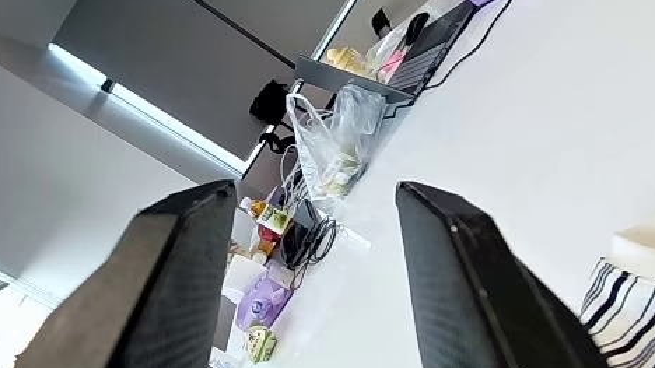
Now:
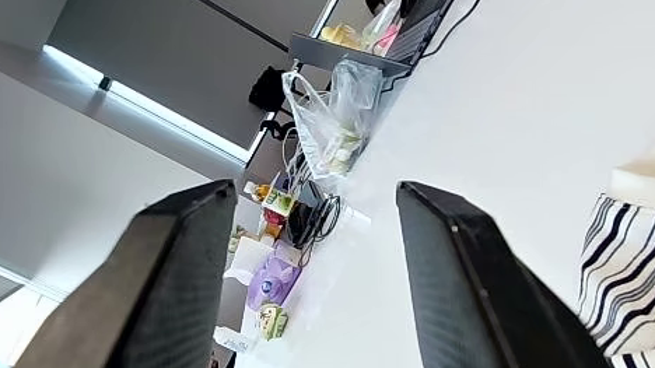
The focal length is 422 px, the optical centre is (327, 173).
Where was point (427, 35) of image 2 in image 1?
[432, 67]
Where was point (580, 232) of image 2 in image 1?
[581, 294]
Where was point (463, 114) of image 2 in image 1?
[465, 152]
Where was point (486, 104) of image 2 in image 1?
[488, 145]
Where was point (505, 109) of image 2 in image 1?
[507, 153]
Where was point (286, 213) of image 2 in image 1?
[280, 231]
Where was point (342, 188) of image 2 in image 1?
[339, 211]
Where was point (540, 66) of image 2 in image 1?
[543, 114]
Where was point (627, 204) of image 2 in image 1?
[626, 273]
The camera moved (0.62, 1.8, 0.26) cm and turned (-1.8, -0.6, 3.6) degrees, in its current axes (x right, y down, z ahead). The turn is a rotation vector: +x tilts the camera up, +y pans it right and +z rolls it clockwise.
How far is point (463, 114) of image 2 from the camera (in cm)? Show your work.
In image 1: (465, 152)
Lens distortion: small
Corrected for the turn = (465, 152) rotated by (1.8, 0.6, -3.6) degrees = (468, 130)
Shift in y = 130 - 114 = 16 px
Pixels from centre = 130 - 173 = -43 px
Depth = (focal length × move down - pixels from centre × move ahead) / shift = (422 × 1.8 - (-43) × 0.26) / 16 = (759.6 - (-11.18)) / 16 = 770.78 / 16 = 48.2 cm
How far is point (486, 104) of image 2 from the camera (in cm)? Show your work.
In image 1: (488, 145)
Lens distortion: small
Corrected for the turn = (488, 145) rotated by (1.8, 0.6, -3.6) degrees = (491, 121)
Shift in y = 121 - 104 = 17 px
Pixels from centre = 121 - 173 = -52 px
Depth = (focal length × move down - pixels from centre × move ahead) / shift = (422 × 1.8 - (-52) × 0.26) / 17 = (759.6 - (-13.52)) / 17 = 773.12 / 17 = 45.5 cm
